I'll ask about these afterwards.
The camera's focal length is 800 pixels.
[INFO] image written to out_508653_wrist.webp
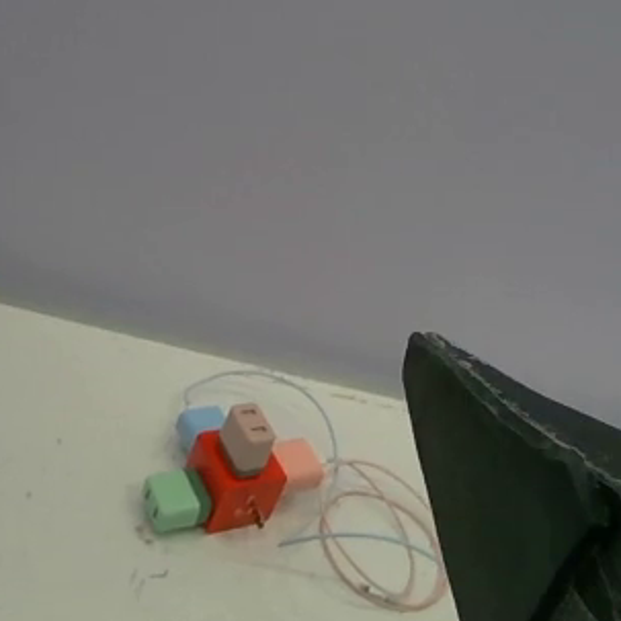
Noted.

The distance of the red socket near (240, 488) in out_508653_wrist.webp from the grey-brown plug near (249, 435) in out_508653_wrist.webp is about 5cm.
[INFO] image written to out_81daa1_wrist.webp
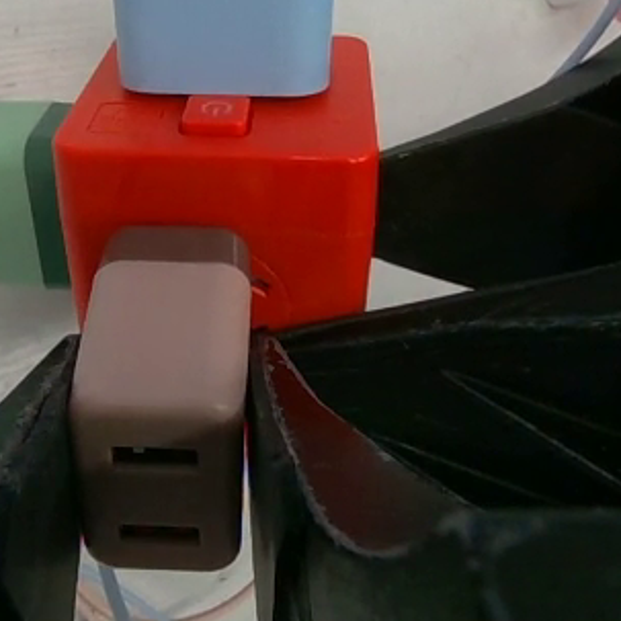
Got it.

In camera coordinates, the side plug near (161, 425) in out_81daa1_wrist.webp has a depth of 11cm.
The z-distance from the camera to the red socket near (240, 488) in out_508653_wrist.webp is 63cm.
